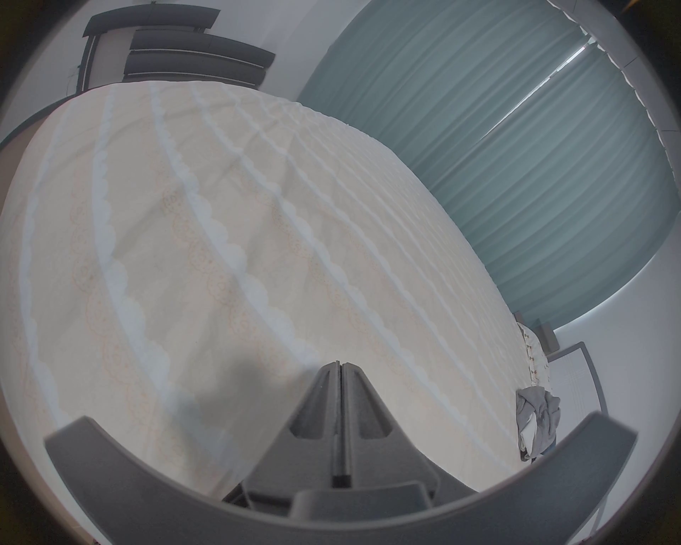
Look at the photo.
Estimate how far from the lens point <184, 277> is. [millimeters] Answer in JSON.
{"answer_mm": 96}
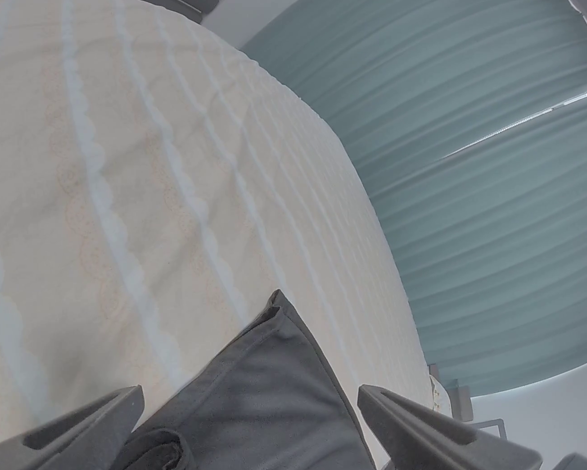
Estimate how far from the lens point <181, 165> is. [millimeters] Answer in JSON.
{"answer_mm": 197}
